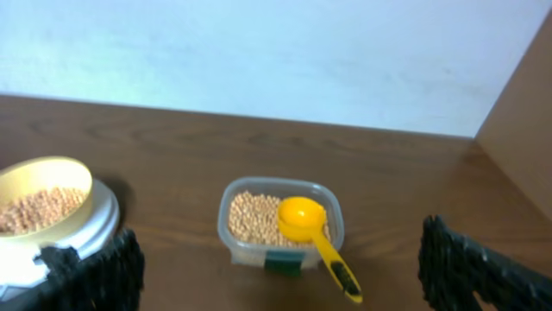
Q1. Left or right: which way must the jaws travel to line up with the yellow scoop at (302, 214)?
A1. right

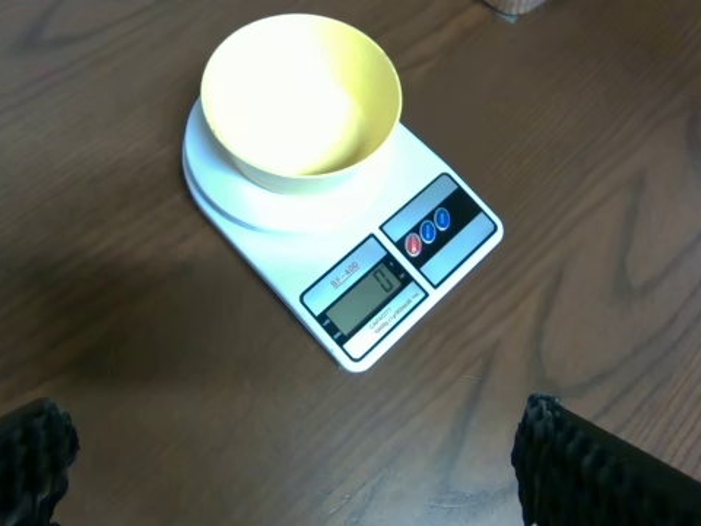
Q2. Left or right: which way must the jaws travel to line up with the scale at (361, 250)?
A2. right

